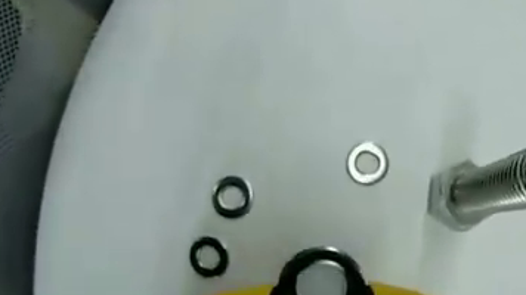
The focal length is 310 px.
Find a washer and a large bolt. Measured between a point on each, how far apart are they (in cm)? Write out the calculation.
Washer: pixel (367, 179), depth: about 14.0 cm
Large bolt: pixel (469, 193), depth: about 10.9 cm
Gap across the image: about 3.5 cm
Depth gap = 14.0 - 10.9 = 3.1 cm
Straight-line distance = sqrt(gap across the image^2 + depth gap^2) = sqrt(3.5^2 + 3.1^2) = 4.7 cm
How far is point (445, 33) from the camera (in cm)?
15.8
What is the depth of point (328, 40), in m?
0.16
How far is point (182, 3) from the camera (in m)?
0.17
